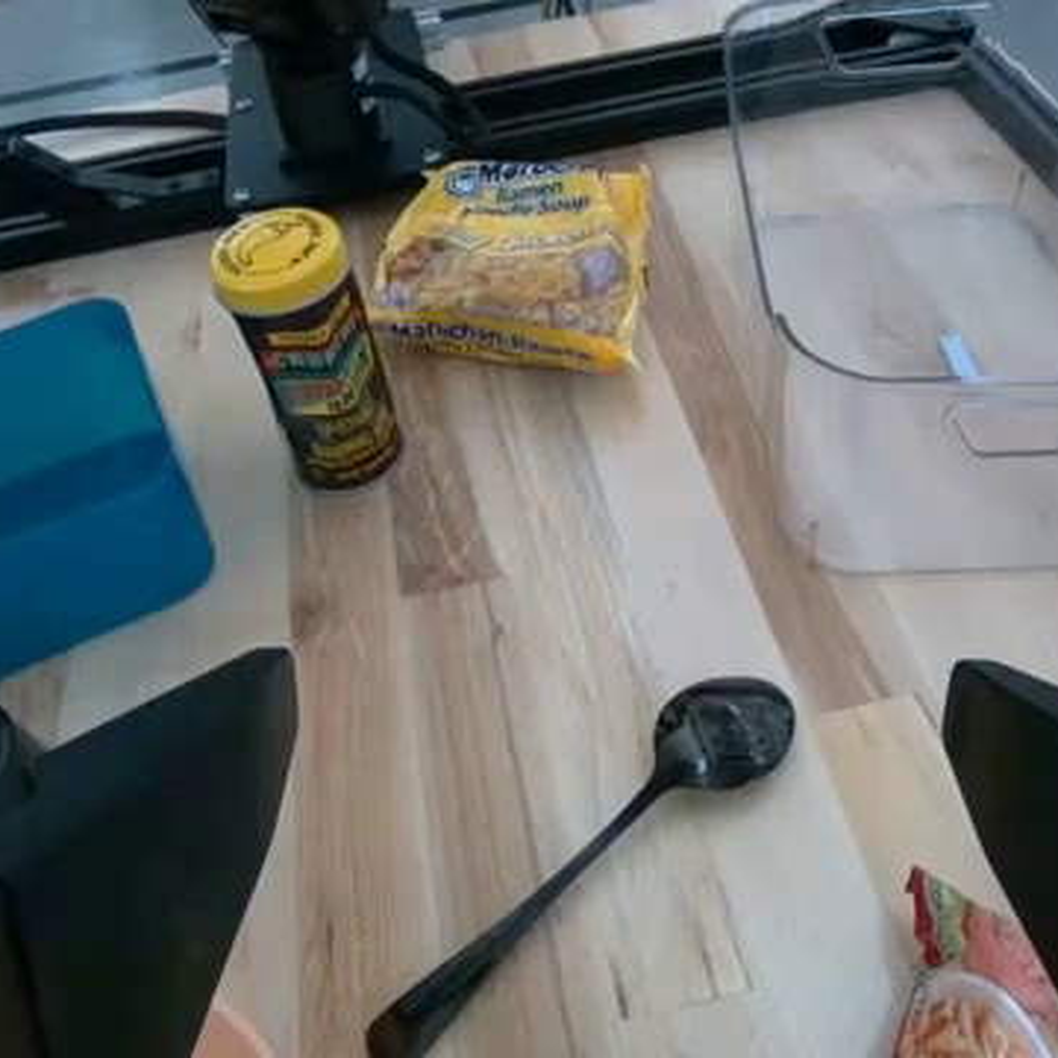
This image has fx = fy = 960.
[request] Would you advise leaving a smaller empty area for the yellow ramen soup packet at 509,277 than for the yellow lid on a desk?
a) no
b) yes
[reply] a)
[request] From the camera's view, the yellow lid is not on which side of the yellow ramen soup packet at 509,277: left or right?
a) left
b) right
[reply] b)
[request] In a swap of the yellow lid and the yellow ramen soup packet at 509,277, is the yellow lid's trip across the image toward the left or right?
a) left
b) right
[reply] b)
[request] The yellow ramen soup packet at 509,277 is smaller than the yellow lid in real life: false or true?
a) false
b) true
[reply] a)
